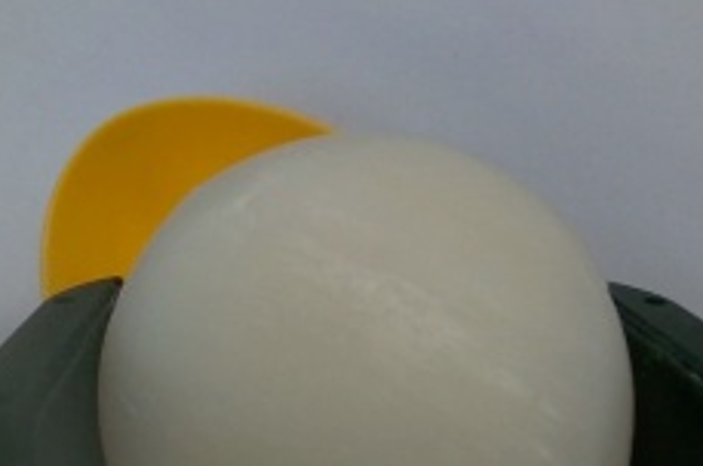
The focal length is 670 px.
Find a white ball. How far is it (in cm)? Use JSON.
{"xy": [369, 406], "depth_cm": 6.6}
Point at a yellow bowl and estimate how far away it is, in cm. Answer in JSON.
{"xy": [151, 154], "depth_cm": 14.2}
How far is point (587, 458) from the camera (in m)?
0.069
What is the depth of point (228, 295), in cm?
7.0
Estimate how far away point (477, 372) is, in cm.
6.7
